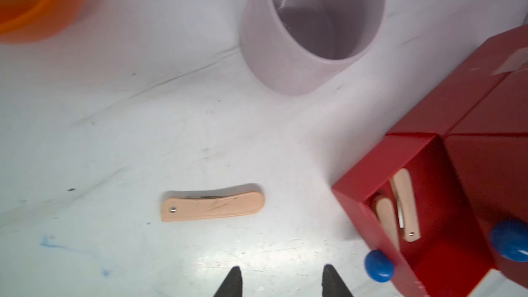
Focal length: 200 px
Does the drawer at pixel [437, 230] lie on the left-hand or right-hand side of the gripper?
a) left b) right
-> b)
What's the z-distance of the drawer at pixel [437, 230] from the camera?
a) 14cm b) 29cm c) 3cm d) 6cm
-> b)
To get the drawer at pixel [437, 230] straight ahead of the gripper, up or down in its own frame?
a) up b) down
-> b)
